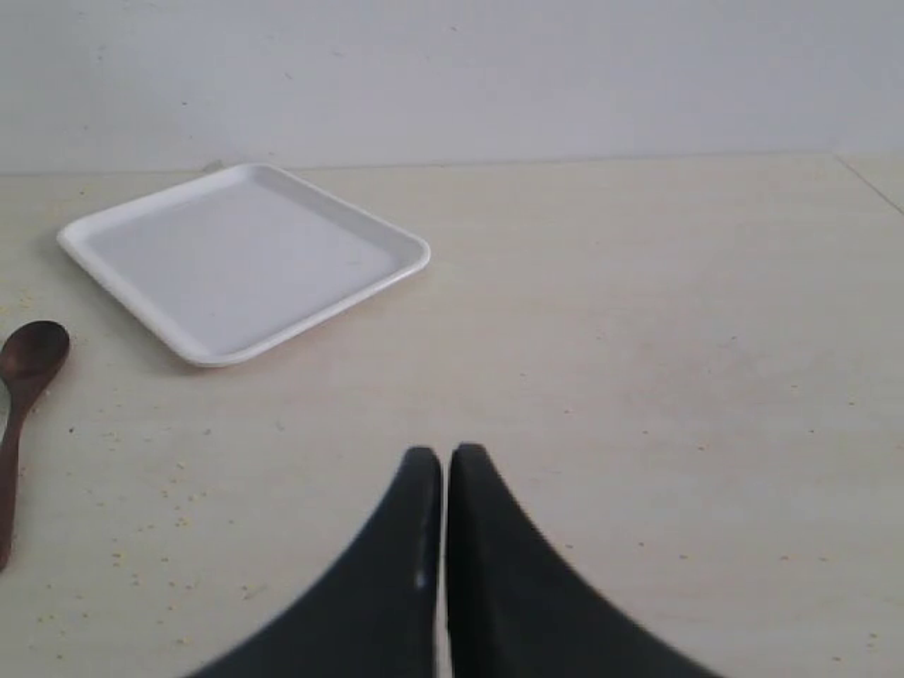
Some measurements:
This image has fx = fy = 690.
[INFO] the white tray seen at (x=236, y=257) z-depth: 53 cm
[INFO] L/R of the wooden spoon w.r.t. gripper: left
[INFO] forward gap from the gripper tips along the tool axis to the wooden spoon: 30 cm
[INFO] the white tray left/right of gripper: left
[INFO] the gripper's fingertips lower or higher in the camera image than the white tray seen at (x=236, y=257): lower
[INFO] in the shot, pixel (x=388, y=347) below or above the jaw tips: above
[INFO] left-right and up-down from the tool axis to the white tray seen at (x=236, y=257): left 16 cm, then down 8 cm
